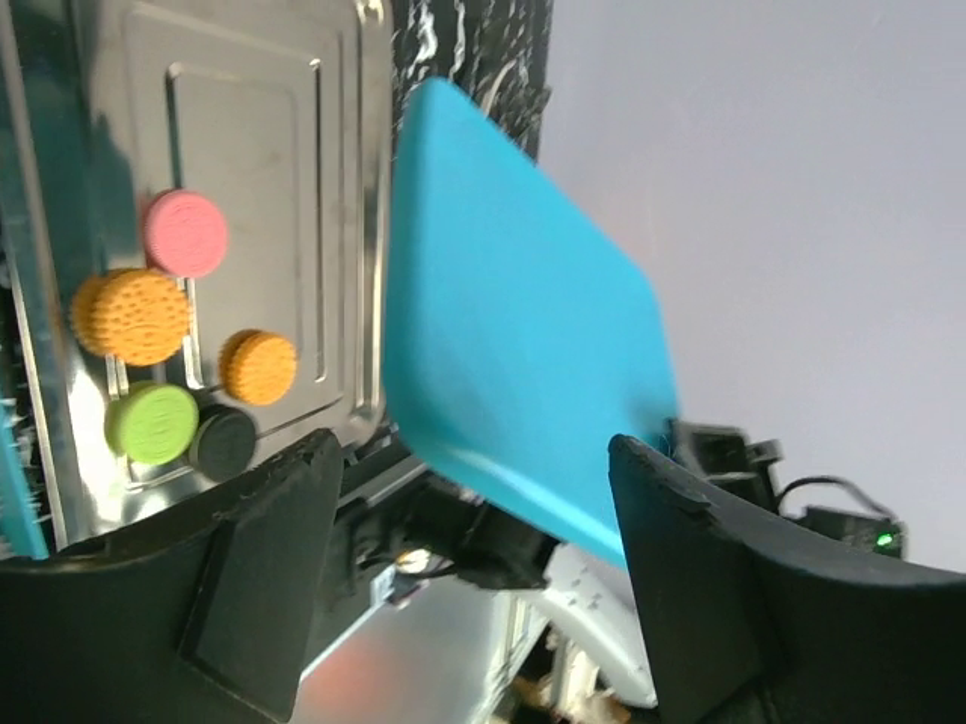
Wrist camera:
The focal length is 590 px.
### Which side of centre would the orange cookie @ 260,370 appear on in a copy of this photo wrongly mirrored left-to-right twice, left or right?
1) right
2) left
2)

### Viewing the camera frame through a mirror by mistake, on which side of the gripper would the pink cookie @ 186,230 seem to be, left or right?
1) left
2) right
2)

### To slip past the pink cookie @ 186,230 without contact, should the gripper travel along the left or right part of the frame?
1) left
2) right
2)

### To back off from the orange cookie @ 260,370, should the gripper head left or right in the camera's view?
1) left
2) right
2)

